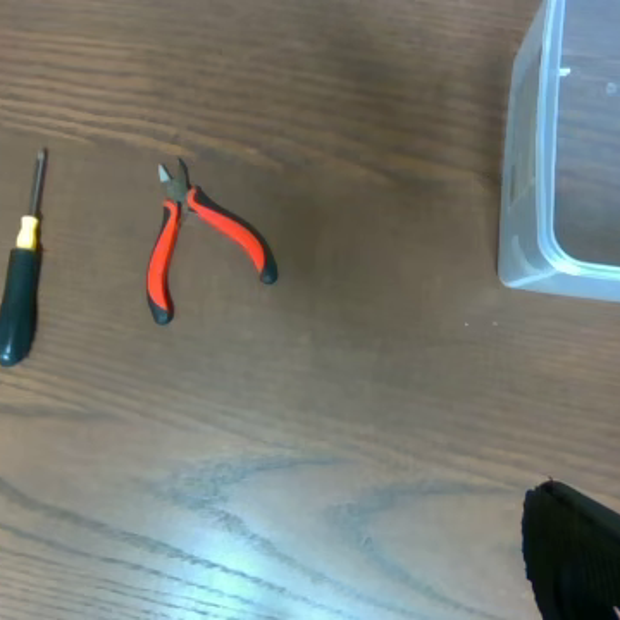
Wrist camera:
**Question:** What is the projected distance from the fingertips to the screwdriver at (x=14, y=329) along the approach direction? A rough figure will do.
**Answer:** 24 cm

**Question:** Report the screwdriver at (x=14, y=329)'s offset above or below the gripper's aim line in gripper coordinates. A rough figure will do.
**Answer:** down: 10 cm

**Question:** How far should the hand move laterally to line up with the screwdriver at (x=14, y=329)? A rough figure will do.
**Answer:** left: 15 cm

